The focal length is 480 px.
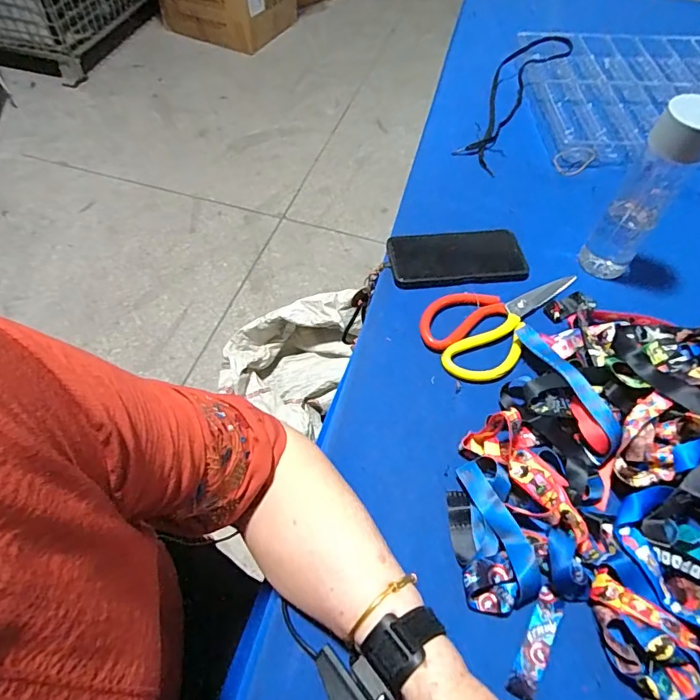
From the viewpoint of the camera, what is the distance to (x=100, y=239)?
5.357 feet

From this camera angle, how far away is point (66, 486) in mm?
232

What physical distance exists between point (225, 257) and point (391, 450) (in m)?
1.296

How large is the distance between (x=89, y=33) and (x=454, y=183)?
2.226 metres

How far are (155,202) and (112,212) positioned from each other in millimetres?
151

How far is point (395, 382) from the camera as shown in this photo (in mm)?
509

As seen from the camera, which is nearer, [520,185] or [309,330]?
[520,185]

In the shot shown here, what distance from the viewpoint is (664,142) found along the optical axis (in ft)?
1.518

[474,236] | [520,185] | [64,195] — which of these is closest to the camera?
[474,236]

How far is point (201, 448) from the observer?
321mm

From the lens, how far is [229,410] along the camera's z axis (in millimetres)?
382

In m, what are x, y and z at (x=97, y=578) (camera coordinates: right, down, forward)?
(-0.134, 0.121, 0.255)

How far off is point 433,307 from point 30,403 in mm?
416

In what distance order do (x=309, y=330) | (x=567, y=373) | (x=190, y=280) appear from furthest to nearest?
(x=190, y=280)
(x=309, y=330)
(x=567, y=373)

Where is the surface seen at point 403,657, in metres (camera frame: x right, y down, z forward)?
(0.034, 0.193, 0.301)

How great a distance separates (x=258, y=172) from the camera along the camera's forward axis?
188.9cm

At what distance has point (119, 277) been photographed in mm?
1530

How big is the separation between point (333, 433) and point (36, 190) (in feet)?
5.832

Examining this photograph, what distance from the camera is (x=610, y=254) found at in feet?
1.972

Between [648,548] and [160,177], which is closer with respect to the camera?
[648,548]

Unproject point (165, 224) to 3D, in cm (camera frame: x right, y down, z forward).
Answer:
(-64.6, -43.9, 168.6)

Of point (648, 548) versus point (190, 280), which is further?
point (190, 280)

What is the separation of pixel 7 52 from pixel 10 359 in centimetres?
264.9
